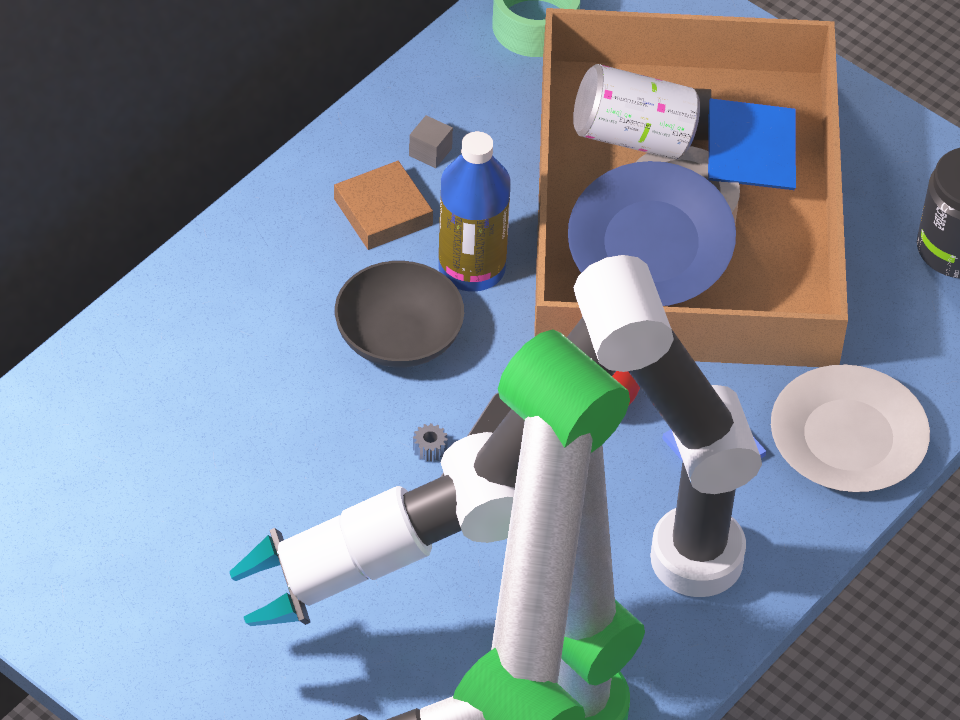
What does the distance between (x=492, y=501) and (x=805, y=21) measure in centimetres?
80.9

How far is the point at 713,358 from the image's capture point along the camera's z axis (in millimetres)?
3180

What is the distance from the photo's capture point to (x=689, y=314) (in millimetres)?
3128

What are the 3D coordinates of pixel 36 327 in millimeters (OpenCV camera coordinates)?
(-453, -33, 3316)

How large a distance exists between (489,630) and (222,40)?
710 millimetres

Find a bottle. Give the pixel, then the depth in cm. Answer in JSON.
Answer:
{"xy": [474, 216], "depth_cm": 314.1}

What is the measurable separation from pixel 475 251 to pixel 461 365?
113 millimetres

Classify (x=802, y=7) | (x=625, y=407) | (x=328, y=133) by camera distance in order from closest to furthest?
(x=625, y=407) < (x=328, y=133) < (x=802, y=7)

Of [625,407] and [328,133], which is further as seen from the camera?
[328,133]

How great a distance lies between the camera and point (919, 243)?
3267 millimetres

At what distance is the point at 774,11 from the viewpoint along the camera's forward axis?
4.476 meters

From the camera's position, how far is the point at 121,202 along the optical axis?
130.53 inches

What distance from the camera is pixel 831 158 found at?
328.2 centimetres

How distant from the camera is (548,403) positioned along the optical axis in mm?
2466

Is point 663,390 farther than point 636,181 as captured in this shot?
No

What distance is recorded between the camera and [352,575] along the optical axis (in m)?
2.852

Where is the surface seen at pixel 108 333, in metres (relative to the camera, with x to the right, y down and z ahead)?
(-0.365, -0.026, 3.184)

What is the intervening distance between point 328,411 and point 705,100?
0.529 meters

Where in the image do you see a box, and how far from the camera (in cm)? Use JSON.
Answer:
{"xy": [383, 205], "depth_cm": 326.6}
